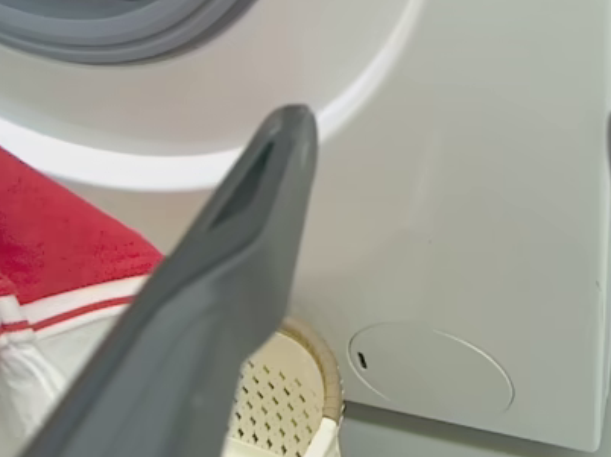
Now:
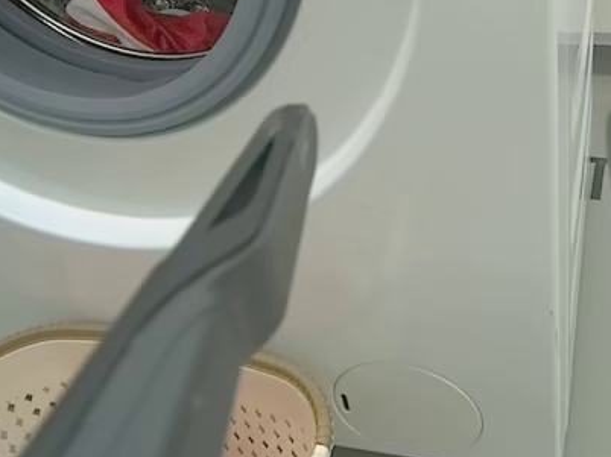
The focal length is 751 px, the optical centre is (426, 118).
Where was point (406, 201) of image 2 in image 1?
[427, 148]
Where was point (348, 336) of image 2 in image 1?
[363, 293]
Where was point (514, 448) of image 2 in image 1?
[546, 419]
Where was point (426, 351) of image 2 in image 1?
[450, 314]
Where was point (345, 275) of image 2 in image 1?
[358, 229]
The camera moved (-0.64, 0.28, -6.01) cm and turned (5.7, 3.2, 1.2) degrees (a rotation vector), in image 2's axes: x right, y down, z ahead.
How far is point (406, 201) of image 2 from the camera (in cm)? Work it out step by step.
Match in image 1: (427, 148)
Lens distortion: small
Corrected for the turn = (427, 148) rotated by (-5.7, -3.2, -1.2) degrees = (386, 224)
Shift in y = 224 - 201 = 23 px
Pixels from centre = 224 - 118 = 106 px
Depth = (focal length * move down - pixels from centre * move ahead) / shift = (751 * 0.28 - 106 * (-6.01)) / 23 = (210.28 - (-637.06)) / 23 = 847.34 / 23 = 36.8 cm
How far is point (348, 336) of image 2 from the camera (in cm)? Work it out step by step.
Match in image 1: (363, 293)
Lens distortion: small
Corrected for the turn = (363, 293) rotated by (-5.7, -3.2, -1.2) degrees = (323, 377)
Shift in y = 377 - 336 = 41 px
Pixels from centre = 377 - 118 = 259 px
Depth = (focal length * move down - pixels from centre * move ahead) / shift = (751 * 0.28 - 259 * (-6.01)) / 41 = (210.28 - (-1556.59)) / 41 = 1766.87 / 41 = 43.1 cm
